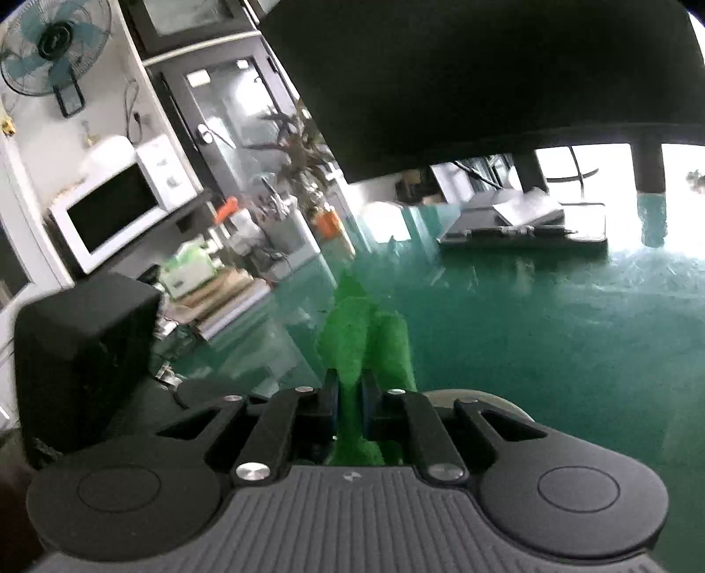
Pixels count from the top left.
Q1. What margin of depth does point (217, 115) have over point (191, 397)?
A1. ~85.0 cm

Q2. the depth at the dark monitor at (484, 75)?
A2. ~26.1 cm

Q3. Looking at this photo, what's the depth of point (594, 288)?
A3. ~22.9 cm

